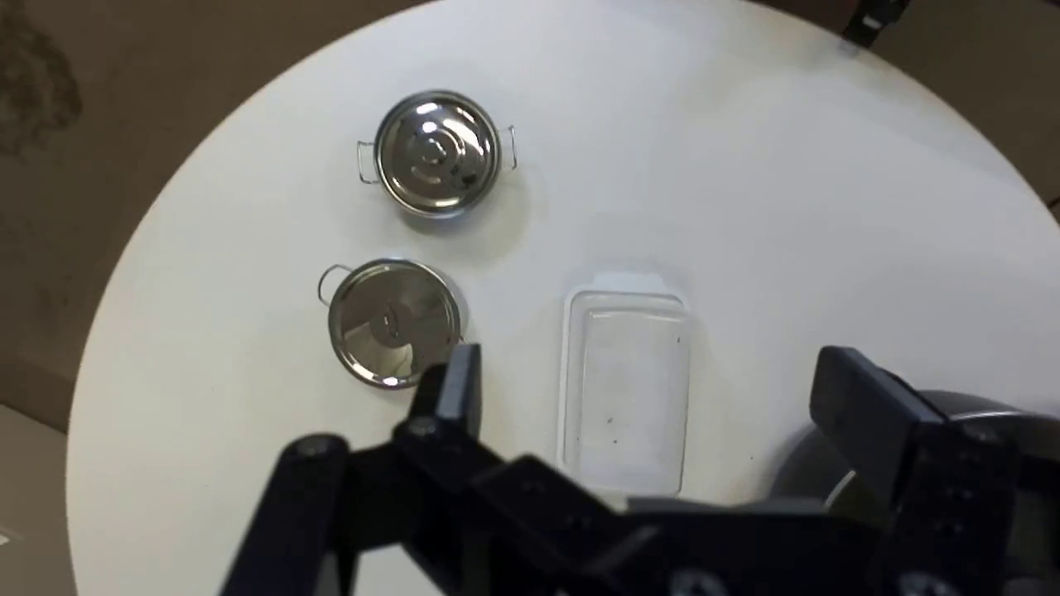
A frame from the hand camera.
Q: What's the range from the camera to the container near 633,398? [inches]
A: approximately 20 inches
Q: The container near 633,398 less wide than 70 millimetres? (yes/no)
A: no
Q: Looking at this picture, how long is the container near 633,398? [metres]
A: approximately 0.17 metres
